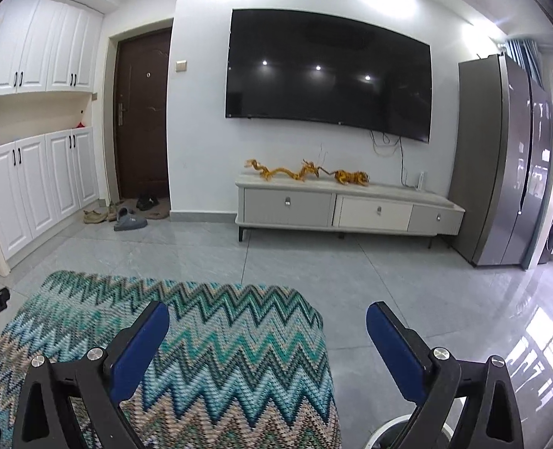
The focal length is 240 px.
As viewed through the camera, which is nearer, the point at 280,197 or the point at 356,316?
the point at 356,316

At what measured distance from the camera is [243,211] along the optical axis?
1.494 meters

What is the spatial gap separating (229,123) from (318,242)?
41.06 inches

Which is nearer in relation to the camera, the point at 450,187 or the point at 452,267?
the point at 452,267

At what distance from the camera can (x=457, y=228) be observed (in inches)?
62.02

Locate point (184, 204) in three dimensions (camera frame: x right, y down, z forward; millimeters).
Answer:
(-741, -164, 1810)

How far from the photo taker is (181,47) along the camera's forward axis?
1.303m

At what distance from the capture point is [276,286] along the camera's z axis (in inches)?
16.56

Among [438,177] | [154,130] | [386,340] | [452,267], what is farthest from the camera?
[154,130]

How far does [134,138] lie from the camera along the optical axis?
2.120 meters

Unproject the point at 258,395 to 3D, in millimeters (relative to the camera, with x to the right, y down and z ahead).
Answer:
(-19, 198, 224)

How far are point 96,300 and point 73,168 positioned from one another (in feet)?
7.281

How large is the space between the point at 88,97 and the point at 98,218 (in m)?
1.372

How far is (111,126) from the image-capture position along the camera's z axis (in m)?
1.976

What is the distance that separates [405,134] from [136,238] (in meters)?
2.147

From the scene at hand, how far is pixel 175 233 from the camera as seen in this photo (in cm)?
164.5

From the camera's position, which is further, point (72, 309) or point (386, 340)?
point (72, 309)

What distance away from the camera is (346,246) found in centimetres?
160.5

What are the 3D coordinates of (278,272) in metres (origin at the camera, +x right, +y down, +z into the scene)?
(0.012, 0.263, 1.291)

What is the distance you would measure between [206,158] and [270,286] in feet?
4.797

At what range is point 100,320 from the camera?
11.44 inches

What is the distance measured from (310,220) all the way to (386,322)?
1459 mm

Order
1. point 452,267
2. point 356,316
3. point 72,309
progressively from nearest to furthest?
point 72,309 → point 356,316 → point 452,267
